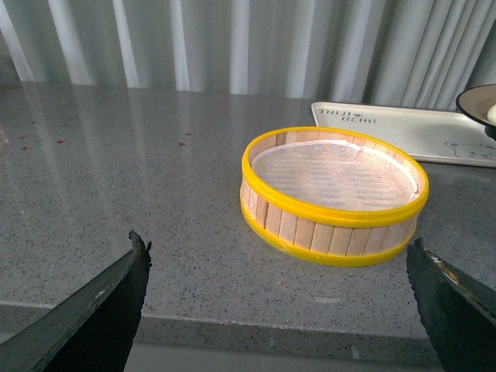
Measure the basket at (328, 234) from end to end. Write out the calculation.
Actual size ≈ 18.3 cm
Opposite edges: (242, 176), (417, 216)
Size in pixels = √((417 − 242)² + (216 − 176)²) = 180 px
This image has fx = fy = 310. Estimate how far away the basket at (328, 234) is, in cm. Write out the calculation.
Depth = focal length × actual size / size in pixels = 310 × 18.3 / 180 = 31.5 cm
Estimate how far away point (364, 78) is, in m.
0.783
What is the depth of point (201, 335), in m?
0.265
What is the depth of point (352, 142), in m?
0.455
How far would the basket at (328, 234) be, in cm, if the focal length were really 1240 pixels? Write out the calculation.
Depth = focal length × actual size / size in pixels = 1240 × 18.3 / 180 = 126.1 cm
